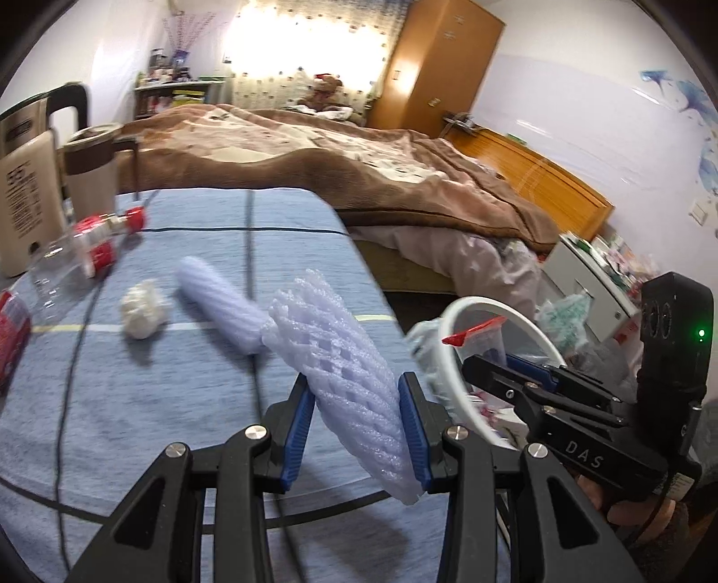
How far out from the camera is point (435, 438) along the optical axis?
0.075m

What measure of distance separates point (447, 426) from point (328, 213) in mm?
382

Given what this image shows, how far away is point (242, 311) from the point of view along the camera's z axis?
0.191 m

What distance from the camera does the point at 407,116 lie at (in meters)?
1.687

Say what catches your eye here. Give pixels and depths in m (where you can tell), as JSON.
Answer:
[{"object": "red label", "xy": [13, 334]}, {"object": "black cable", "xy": [249, 270]}, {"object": "white foam fruit net", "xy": [346, 359]}, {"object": "blue-clothed table", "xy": [135, 404], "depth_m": 0.137}, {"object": "crumpled tissue", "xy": [144, 310], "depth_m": 0.160}]

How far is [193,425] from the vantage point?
0.146m

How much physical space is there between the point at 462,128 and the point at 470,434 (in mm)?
2214

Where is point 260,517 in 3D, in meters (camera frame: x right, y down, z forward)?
(-0.022, 0.049, 0.048)

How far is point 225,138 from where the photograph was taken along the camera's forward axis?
778mm

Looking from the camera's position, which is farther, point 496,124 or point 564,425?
point 496,124

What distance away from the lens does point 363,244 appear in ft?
2.120

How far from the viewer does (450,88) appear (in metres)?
1.536

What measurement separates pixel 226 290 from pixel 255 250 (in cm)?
10.4

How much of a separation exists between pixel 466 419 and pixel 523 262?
0.784 metres

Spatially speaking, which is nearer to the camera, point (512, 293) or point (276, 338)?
point (276, 338)

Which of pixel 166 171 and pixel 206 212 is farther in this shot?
pixel 166 171

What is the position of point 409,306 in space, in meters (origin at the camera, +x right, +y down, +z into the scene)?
(0.163, -0.004, 0.821)

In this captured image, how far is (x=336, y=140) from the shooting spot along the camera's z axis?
1191 mm
